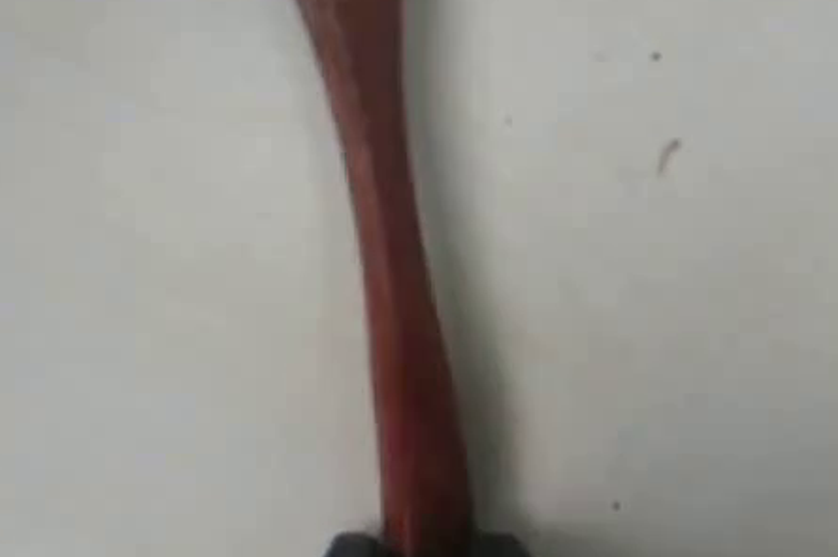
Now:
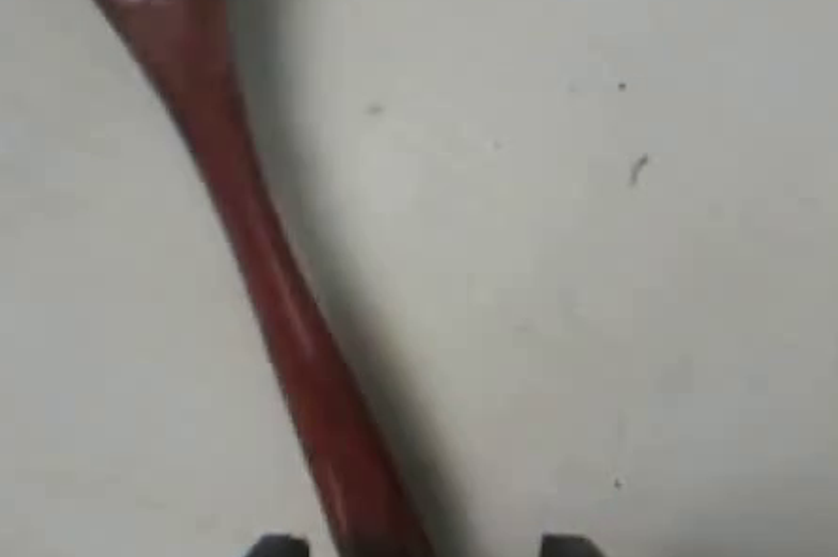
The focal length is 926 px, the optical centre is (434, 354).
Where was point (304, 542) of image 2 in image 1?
on the gripper
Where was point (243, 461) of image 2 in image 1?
[220, 462]
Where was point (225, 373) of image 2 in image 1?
[200, 355]
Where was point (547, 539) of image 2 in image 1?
on the gripper
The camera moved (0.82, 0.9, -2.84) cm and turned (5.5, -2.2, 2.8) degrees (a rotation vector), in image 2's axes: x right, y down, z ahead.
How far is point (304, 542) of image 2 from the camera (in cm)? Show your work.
Same point in image 1: it moves with the camera, so can't triangulate
Depth by eye ≈ 11.3 cm
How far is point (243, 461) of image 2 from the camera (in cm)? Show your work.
Same point in image 1: (220, 462)
Lens distortion: small
Corrected for the turn = (220, 462) rotated by (-5.5, 2.2, -2.8) degrees = (262, 562)
Parallax in y = 562 − 461 = 101 px
Pixels from centre = 562 − 354 = 208 px
Depth = (focal length × move down − pixels from centre × move ahead) ÷ parallax = (926 × 0.9 − 208 × (-2.84)) ÷ 101 = (833.4 − (-590.72)) ÷ 101 = 1424.12 ÷ 101 = 14.1 cm
